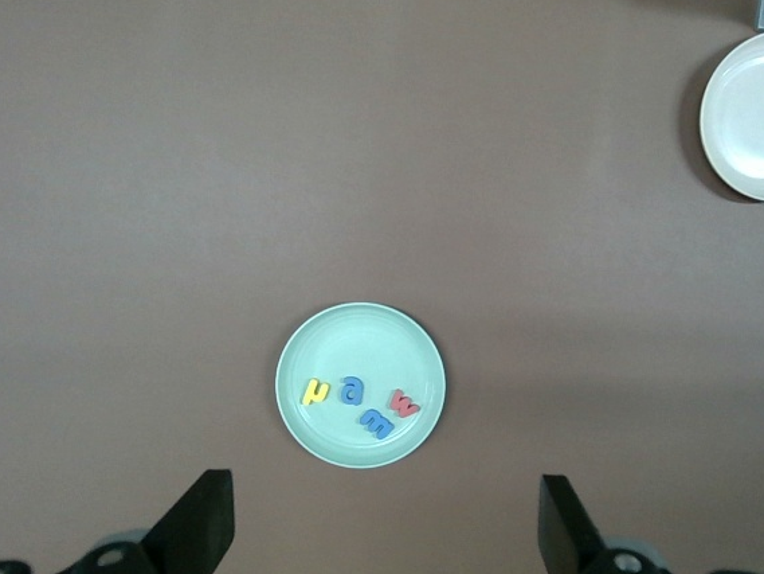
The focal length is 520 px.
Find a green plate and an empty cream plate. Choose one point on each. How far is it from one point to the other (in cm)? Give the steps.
Green plate: pixel (360, 327), depth: about 62.8 cm
Empty cream plate: pixel (739, 124), depth: about 63.4 cm
Gap in the image plane: about 52.6 cm
Depth gap = 63.4 - 62.8 = 0.6 cm
Straight-line distance = sqrt(gap in the image plane^2 + depth gap^2) = sqrt(52.6^2 + 0.6^2) = 52.6 cm
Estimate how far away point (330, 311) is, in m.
0.609
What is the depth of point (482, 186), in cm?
62.8
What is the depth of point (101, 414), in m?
0.624
